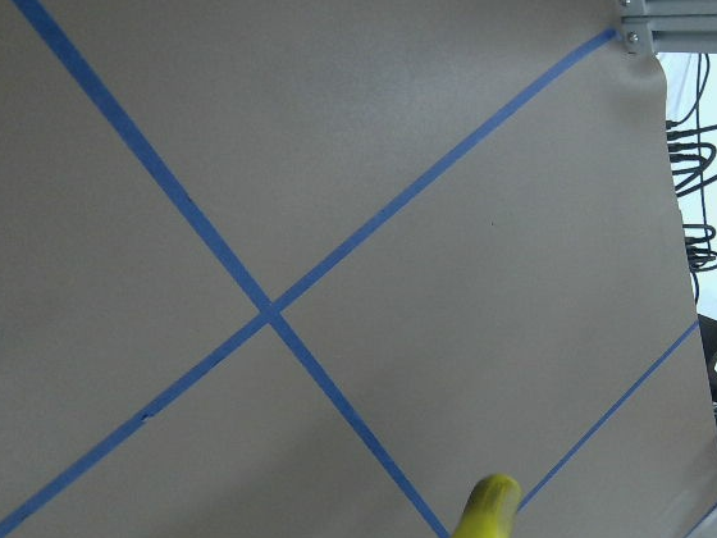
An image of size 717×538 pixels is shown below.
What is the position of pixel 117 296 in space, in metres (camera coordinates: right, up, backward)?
(-0.140, -0.016, -0.350)

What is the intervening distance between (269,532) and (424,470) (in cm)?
15.0

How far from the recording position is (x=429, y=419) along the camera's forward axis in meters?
0.518

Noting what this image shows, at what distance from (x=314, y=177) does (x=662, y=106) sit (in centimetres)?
36.1

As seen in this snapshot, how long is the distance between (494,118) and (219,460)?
322mm

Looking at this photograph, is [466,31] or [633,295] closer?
[466,31]

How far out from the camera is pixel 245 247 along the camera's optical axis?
14.99 inches

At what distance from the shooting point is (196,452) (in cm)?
40.9

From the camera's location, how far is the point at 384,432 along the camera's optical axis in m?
0.496

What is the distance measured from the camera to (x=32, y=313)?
0.329 meters

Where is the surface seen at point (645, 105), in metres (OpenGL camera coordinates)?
(0.260, 0.148, -0.534)

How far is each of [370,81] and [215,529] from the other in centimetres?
33.8

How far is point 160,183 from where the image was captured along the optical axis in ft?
1.124

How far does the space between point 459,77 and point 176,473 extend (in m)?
0.338

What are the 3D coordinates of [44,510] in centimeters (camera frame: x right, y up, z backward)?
(-19.3, -14.9, -36.7)

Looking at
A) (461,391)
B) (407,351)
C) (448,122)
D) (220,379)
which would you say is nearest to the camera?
(220,379)

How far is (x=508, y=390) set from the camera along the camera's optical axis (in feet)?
1.848

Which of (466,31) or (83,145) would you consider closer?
(83,145)

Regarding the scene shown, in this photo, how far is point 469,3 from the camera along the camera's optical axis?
16.09 inches

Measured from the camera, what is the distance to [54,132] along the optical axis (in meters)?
0.308

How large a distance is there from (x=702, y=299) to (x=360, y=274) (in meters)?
0.707

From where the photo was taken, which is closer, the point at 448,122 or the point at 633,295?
the point at 448,122

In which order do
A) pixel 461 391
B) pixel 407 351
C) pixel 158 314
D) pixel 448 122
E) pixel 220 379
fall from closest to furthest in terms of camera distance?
1. pixel 158 314
2. pixel 220 379
3. pixel 448 122
4. pixel 407 351
5. pixel 461 391
